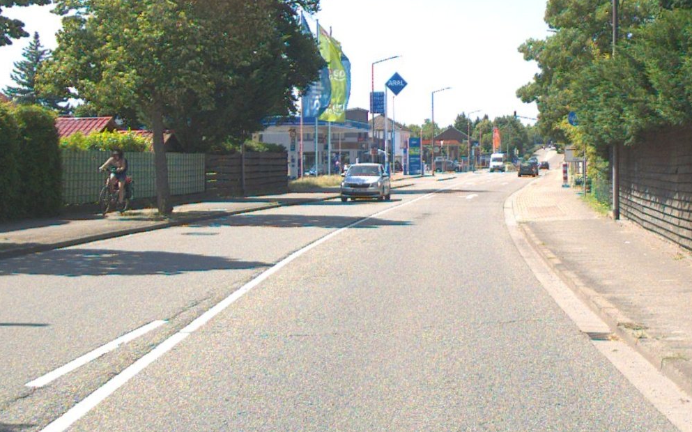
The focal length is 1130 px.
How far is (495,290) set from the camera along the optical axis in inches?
528

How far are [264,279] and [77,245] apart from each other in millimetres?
6774

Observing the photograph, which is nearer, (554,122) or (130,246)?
(130,246)

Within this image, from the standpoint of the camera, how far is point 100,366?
8.21 m

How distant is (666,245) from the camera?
18.8m

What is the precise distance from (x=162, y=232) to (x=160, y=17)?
6564mm

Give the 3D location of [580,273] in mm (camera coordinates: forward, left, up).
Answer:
(14658, -3079, -719)

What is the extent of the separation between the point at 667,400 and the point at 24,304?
22.8 feet

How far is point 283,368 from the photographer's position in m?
8.18

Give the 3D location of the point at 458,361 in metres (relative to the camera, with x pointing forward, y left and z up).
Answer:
(8.56, -0.86, -1.06)

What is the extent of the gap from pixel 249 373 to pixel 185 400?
3.17 feet

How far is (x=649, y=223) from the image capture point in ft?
74.3

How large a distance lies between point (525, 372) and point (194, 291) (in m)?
5.69

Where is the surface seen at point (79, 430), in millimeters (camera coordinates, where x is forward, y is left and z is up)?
(6302, 1445, -1114)

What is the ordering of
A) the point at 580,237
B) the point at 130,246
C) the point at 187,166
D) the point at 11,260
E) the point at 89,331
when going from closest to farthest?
the point at 89,331 < the point at 11,260 < the point at 130,246 < the point at 580,237 < the point at 187,166

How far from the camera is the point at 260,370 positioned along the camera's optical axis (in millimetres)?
8154

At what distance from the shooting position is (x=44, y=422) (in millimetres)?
6531

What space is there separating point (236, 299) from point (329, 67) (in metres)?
60.5

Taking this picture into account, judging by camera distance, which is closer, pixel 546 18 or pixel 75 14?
pixel 75 14

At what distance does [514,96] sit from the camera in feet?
170

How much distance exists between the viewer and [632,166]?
84.6ft

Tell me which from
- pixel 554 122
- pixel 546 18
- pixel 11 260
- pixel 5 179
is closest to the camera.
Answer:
pixel 11 260

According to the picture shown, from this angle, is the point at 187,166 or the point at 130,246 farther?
the point at 187,166
